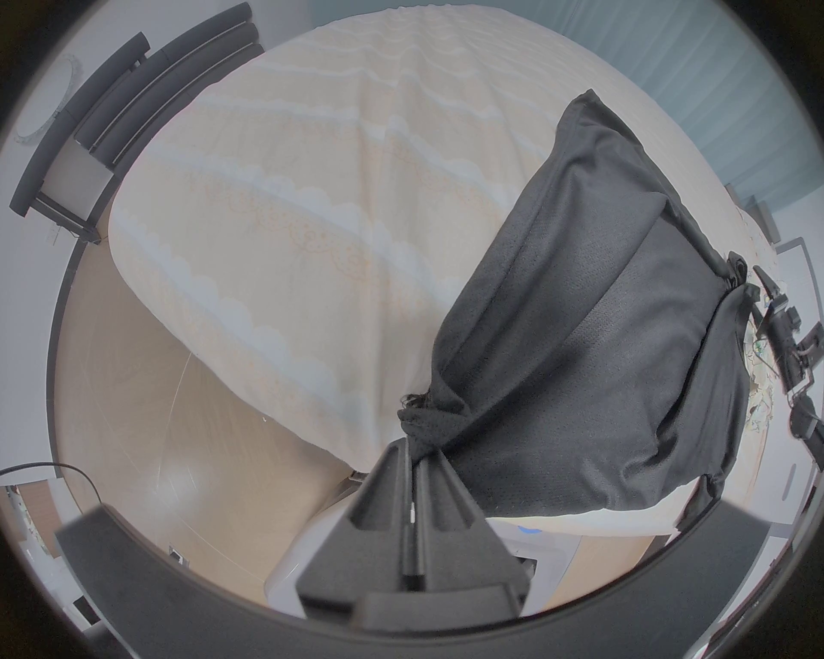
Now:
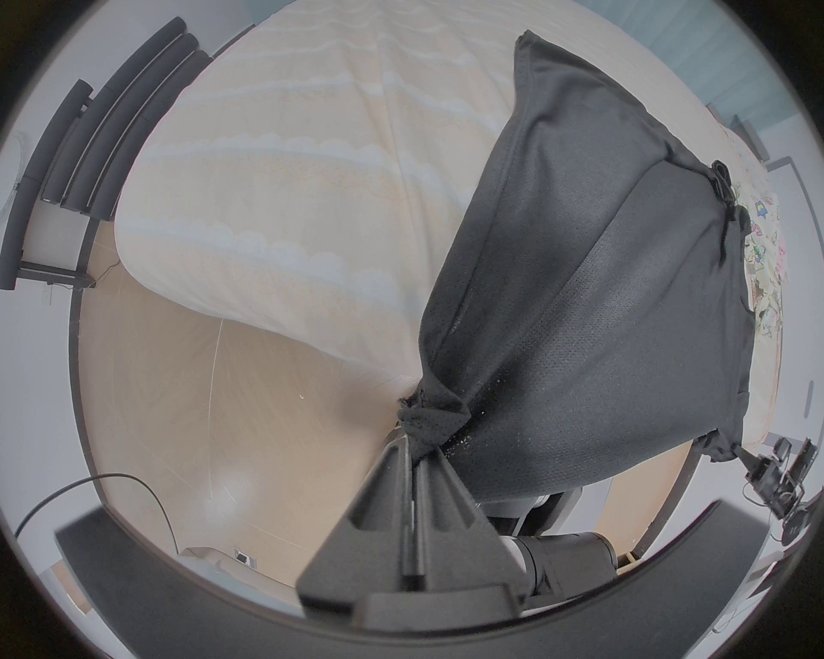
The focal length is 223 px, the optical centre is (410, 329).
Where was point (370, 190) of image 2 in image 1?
[333, 262]
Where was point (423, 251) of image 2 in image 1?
[375, 352]
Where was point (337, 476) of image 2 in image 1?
[284, 505]
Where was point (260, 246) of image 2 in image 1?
[212, 296]
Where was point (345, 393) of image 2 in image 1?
hidden
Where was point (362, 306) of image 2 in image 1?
[298, 395]
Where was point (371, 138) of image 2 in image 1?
[353, 195]
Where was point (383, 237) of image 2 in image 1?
[333, 324]
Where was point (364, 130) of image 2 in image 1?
[348, 182]
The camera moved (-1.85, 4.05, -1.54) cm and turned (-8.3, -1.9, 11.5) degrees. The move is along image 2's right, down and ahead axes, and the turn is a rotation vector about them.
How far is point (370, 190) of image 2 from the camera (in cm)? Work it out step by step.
Same point in image 1: (333, 262)
Lens distortion: too large to triangulate
Depth ≈ 11.5 cm
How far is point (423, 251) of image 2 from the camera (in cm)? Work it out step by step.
Same point in image 1: (375, 352)
Lens distortion: small
Corrected for the turn = (375, 352) rotated by (8.3, 1.9, -11.5) degrees = (385, 325)
Disparity in y = 325 - 251 = 74 px
Pixels from centre = 325 - 329 = -4 px
Depth = (focal length × move down - pixels from centre × move ahead) / disparity = (223 × 4.05 - (-4) × (-1.54)) / 74 = (903.15 - 6.16) / 74 = 896.99 / 74 = 12.1 cm
